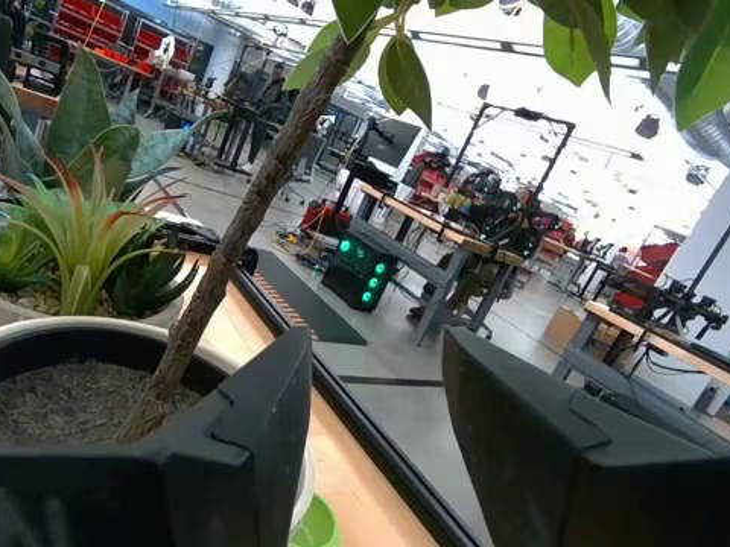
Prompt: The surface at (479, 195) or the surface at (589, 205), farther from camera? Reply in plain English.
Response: The surface at (589, 205), it's more distant.

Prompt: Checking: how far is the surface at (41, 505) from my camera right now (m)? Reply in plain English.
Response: About 0.03 metres from the camera.

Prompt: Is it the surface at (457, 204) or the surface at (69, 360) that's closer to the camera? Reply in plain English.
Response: The surface at (69, 360), it seems.

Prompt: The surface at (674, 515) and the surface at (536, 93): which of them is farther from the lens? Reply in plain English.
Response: The farther one is the surface at (536, 93).

